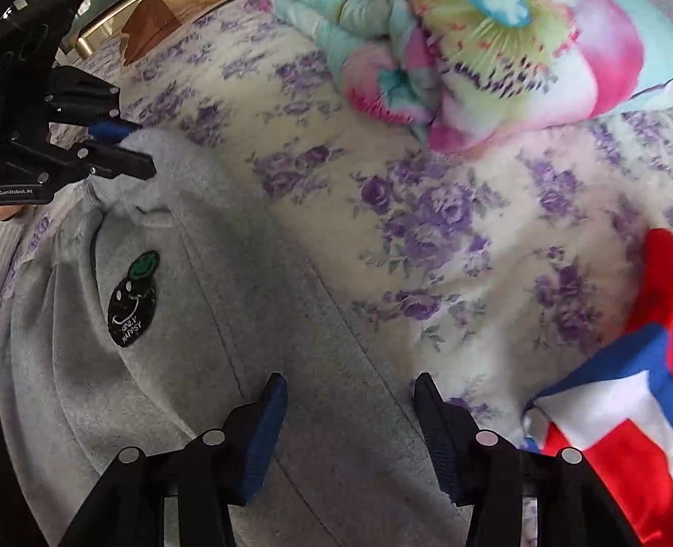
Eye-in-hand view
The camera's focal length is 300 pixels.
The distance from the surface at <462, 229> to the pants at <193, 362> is 14 centimetres.
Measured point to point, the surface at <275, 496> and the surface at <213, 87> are 30 centimetres apart.
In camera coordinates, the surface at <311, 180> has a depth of 16 centimetres.
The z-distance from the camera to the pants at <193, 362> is 11 centimetres.
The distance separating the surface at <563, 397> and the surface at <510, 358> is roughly 4 centimetres.
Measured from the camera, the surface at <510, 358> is 12 centimetres away.
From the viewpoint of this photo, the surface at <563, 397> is 8 centimetres away.
